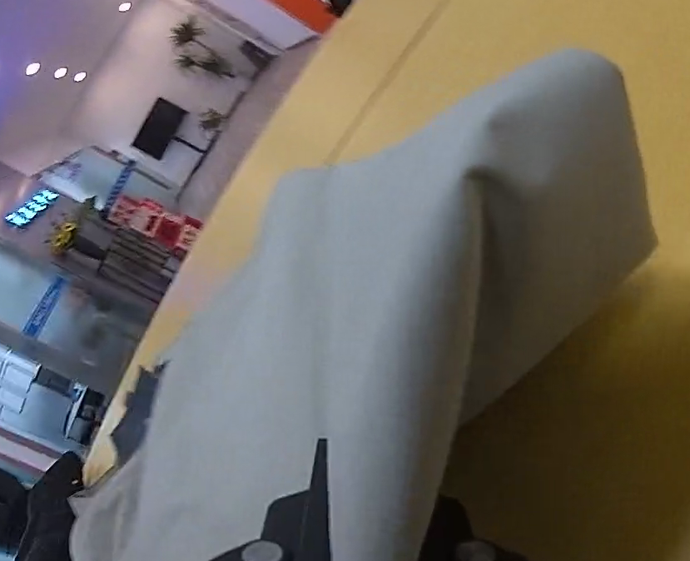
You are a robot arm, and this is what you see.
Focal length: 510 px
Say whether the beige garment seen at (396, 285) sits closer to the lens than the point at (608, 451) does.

Yes.

